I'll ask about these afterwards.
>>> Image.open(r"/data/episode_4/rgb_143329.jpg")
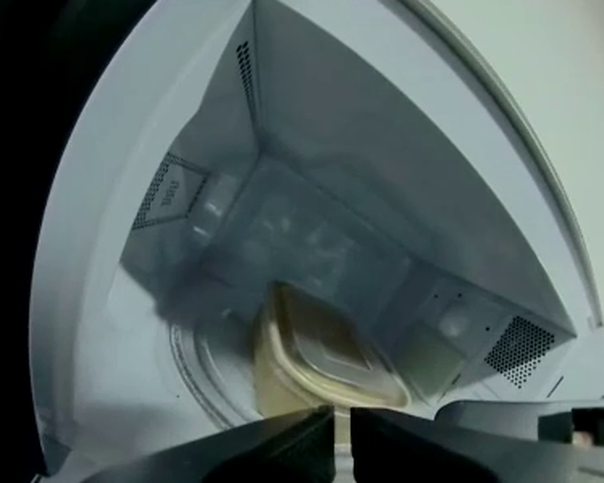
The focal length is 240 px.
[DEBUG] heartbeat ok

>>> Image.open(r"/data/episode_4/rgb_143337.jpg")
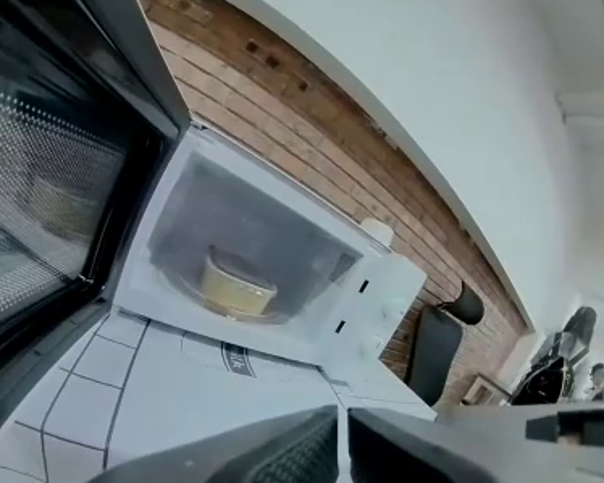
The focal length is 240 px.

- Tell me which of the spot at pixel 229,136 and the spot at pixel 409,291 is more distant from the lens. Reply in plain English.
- In this photo, of the spot at pixel 229,136 and the spot at pixel 409,291, the more distant one is the spot at pixel 229,136.
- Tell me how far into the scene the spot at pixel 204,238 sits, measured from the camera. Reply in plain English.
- The spot at pixel 204,238 is at a depth of 523 millimeters.
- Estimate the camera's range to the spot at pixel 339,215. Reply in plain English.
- Seen from the camera, the spot at pixel 339,215 lies at a depth of 342 millimeters.
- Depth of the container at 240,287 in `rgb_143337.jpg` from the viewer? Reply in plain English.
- The distance from the camera to the container at 240,287 in `rgb_143337.jpg` is 342 millimeters.
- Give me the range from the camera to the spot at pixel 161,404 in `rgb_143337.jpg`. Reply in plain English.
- Along the camera's viewing axis, the spot at pixel 161,404 in `rgb_143337.jpg` is 182 millimeters out.
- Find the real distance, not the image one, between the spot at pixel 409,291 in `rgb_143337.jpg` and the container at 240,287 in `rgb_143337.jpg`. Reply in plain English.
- As the crow flies, the spot at pixel 409,291 in `rgb_143337.jpg` to the container at 240,287 in `rgb_143337.jpg` is 272 millimeters.
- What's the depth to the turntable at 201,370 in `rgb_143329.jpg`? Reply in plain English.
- The turntable at 201,370 in `rgb_143329.jpg` has a depth from the camera of 142 millimeters.
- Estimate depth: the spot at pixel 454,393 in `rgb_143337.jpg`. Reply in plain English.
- The distance from the camera to the spot at pixel 454,393 in `rgb_143337.jpg` is 1518 millimeters.
